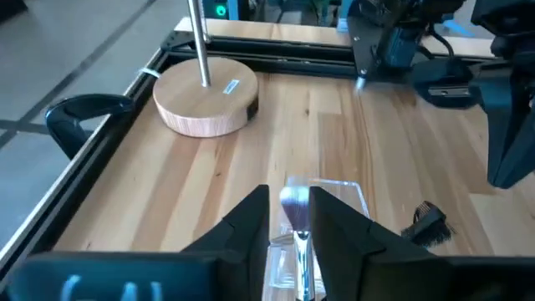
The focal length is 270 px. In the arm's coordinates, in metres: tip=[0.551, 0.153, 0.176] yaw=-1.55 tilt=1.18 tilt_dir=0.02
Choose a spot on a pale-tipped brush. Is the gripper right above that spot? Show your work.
Pale-tipped brush: at (293, 208)
Spot straight below the gripper: (291, 233)
Gap right in the image ≈ 0.001 m
Gap up in the image ≈ 0.009 m
Image right, in the arm's axes = (cos(yaw), sin(yaw)) = (cos(-1.55), sin(-1.55)) = (0.021, -1.000)
Image up, in the arm's axes = (-sin(yaw), cos(yaw)) = (1.000, 0.021)
Move = gap right × image right + gap up × image up = 0.001 × (0.021, -1.000) + 0.009 × (1.000, 0.021) = (0.009, -0.001) m
New position = tip + move = (0.551, 0.153) + (0.009, -0.001) = (0.560, 0.152) m
Length of the move = √(0.009² + (-0.001)²) = 0.009 m
Lined up (within 0.02 m)? 0.009 < 0.02, so yes
